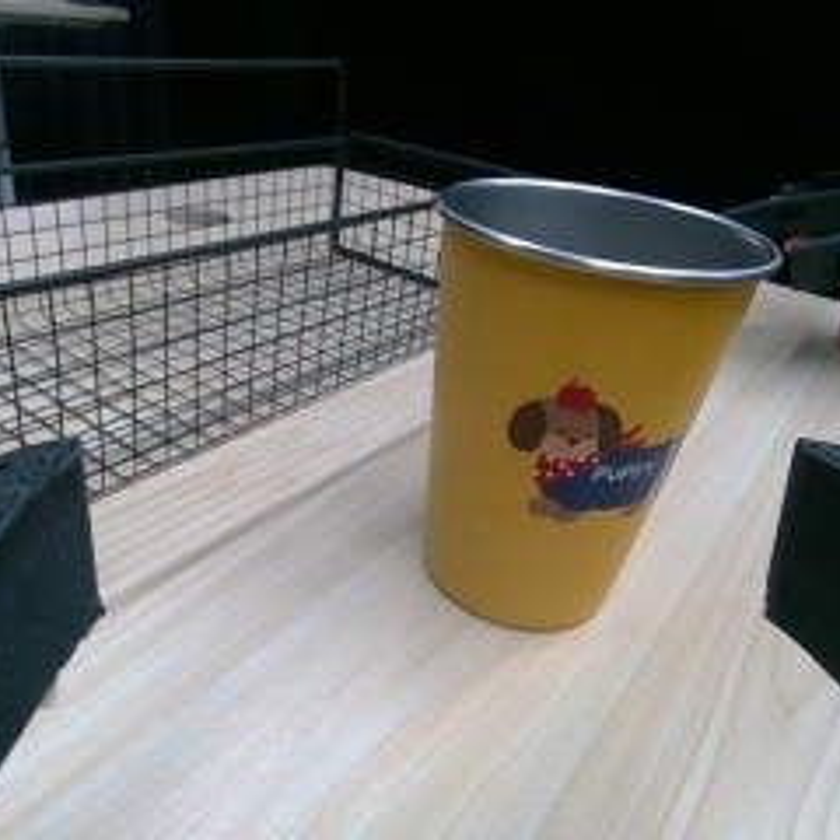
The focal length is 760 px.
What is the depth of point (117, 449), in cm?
28.3
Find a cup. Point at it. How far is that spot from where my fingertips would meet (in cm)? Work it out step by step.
Where the fingertips would meet: pixel (428, 470), depth ≈ 11.4 cm
Cup: pixel (596, 278), depth ≈ 15.8 cm
Ahead = object depth - fingertip depth = 15.8 - 11.4 = 4.4 cm
Right of the fingertips ≈ 3.9 cm
Down from the fingertips ≈ -3.7 cm
Total distance = sqrt(ahead^2 + right^2 + down^2) = sqrt(4.4^2 + 3.9^2 + (-3.7)^2) = 6.9 cm
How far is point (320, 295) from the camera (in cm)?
43.8
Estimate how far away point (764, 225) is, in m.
0.436
